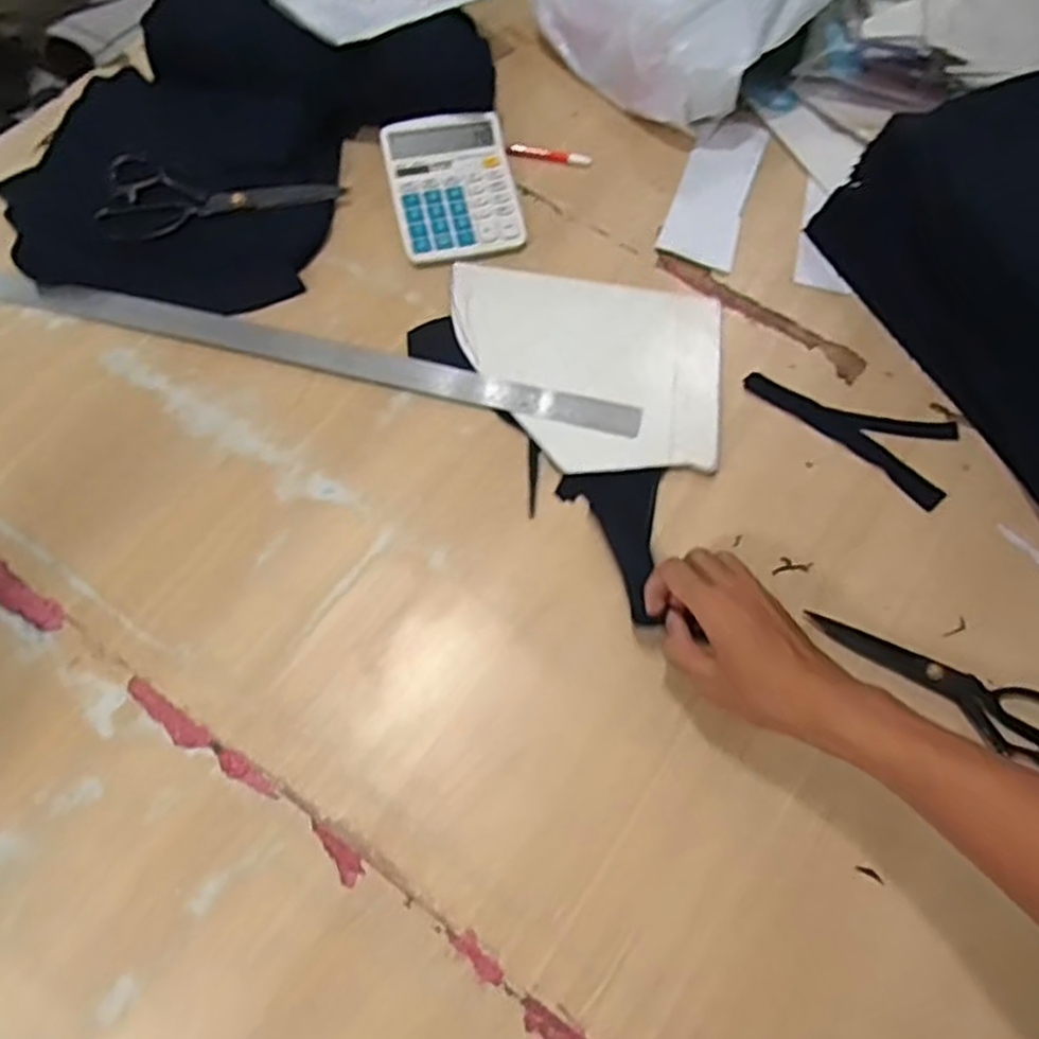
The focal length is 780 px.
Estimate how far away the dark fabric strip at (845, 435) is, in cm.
69.4
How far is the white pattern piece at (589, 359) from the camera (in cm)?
70.0
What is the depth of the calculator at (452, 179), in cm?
75.5
